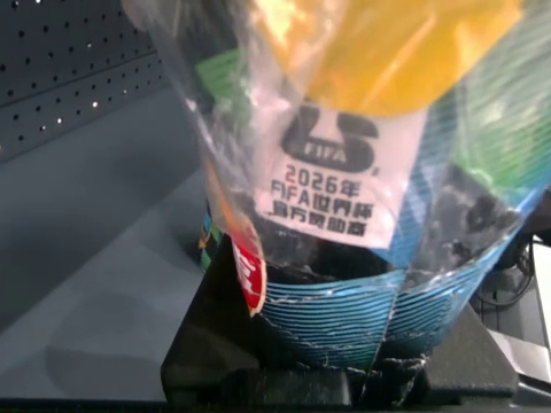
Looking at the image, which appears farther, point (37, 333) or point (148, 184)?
point (148, 184)

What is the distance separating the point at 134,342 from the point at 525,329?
40.5 centimetres

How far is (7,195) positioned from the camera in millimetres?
345

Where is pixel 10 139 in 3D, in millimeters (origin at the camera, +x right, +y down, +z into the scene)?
(-257, -65, 370)

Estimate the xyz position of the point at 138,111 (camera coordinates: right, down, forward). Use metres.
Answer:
(-0.185, -0.128, 0.513)

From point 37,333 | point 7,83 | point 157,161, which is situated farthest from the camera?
point 157,161

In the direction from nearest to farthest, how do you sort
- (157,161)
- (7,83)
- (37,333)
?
(37,333)
(7,83)
(157,161)

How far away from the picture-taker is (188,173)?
44.4cm

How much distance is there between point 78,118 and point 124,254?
8.05 inches

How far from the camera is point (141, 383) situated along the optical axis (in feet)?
0.83

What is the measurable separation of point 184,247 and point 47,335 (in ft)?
0.43

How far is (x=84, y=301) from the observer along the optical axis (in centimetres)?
28.7

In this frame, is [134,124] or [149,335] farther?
[134,124]

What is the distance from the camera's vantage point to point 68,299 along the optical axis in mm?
285

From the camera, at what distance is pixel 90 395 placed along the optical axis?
238mm

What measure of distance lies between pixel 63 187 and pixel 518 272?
522 mm

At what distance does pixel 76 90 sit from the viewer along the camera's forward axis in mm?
421

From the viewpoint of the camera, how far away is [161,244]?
350 millimetres

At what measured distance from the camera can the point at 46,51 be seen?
1.213ft

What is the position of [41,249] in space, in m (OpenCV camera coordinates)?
(-0.192, 0.036, 0.312)

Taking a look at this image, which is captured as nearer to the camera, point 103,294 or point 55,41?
point 103,294

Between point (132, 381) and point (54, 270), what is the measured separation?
11.5 cm

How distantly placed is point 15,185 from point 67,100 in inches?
4.47
